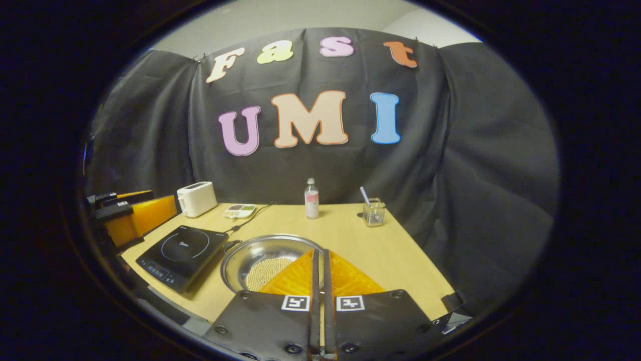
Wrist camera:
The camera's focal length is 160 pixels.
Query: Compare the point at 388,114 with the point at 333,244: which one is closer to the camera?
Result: point at 333,244
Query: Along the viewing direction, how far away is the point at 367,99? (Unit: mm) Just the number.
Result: 698
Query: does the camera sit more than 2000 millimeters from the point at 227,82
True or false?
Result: False.
